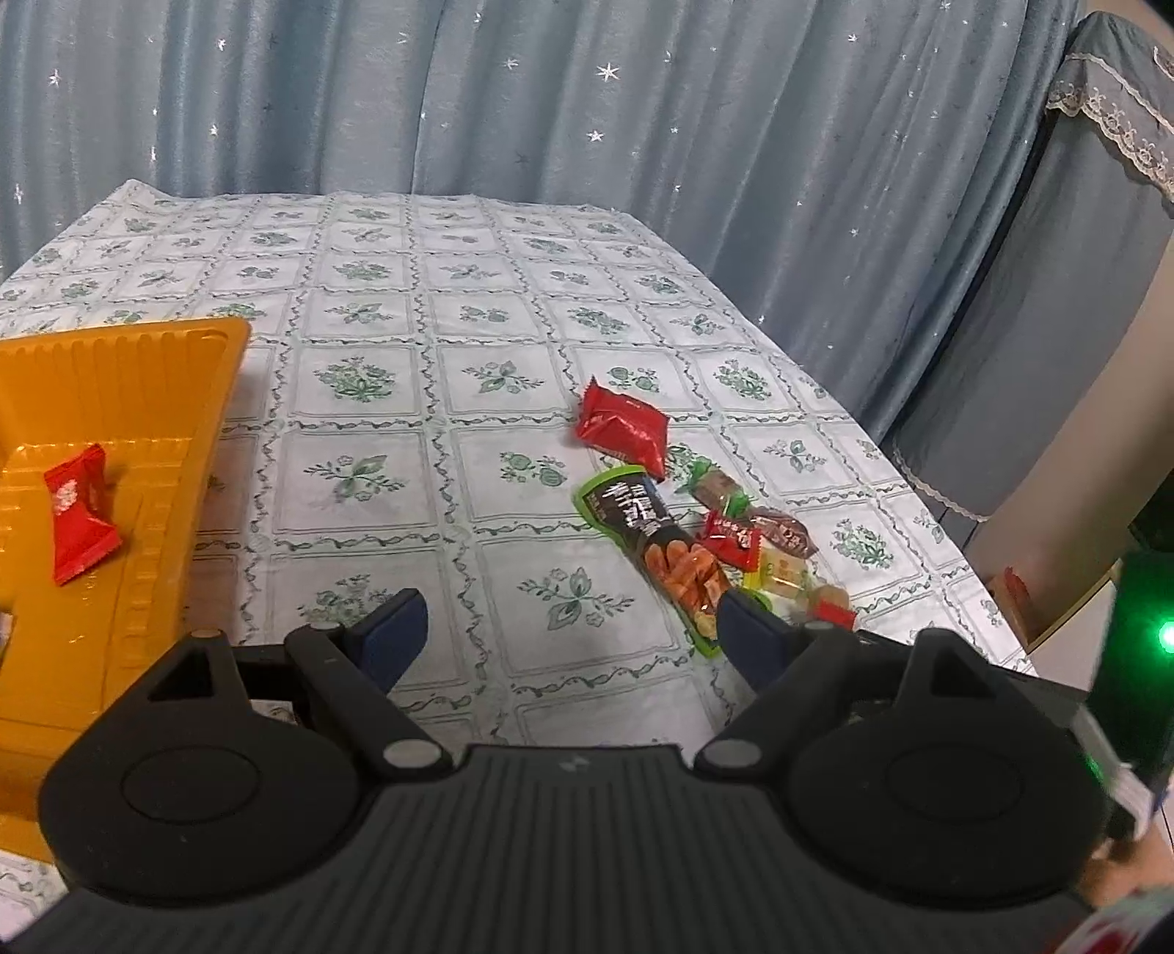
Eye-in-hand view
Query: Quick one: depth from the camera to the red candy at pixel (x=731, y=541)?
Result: 28.9 centimeters
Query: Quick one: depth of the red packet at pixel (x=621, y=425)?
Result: 32.6 centimeters
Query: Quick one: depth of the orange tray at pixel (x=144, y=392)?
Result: 24.1 centimeters
